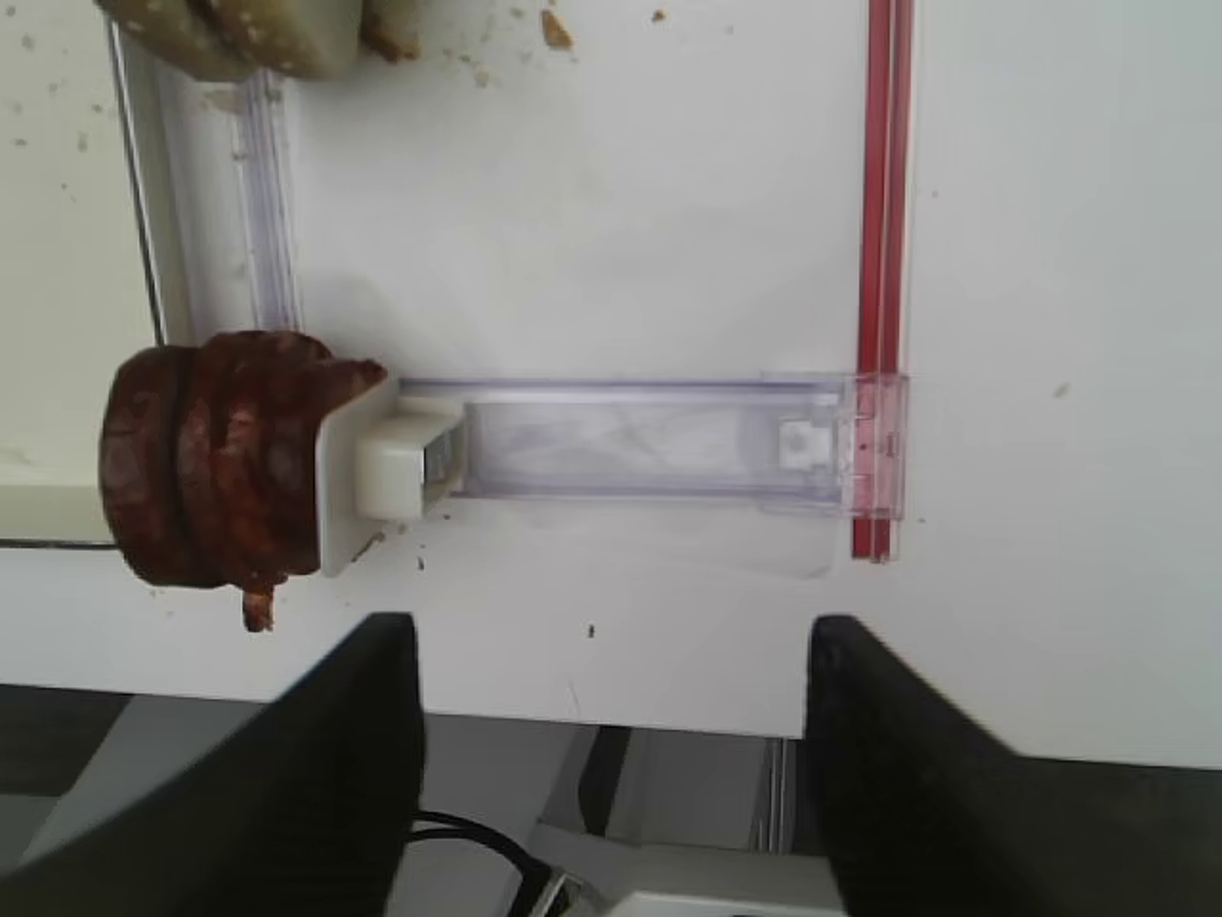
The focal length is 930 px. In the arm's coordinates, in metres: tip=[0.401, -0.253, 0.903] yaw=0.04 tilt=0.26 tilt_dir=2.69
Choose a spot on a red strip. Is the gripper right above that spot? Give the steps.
Red strip: at (888, 65)
Spot straight below the gripper: (730, 426)
Offset right in the picture ≈ 0.033 m
Offset up in the picture ≈ 0.090 m
Picture right, in the arm's axes = (cos(yaw), sin(yaw)) = (cos(0.04), sin(0.04)) = (0.999, 0.040)
Picture up, in the arm's axes = (-sin(yaw), cos(yaw)) = (-0.040, 0.999)
Move = offset right × picture right + offset up × picture up = 0.033 × (0.999, 0.040) + 0.090 × (-0.040, 0.999) = (0.029, 0.091) m
Target = tip + move = (0.401, -0.253) + (0.029, 0.091) = (0.430, -0.162) m
Distance to move = √(0.029² + 0.091²) = 0.096 m
Lined up (within 0.02 m)? 0.096 ≥ 0.02, so no
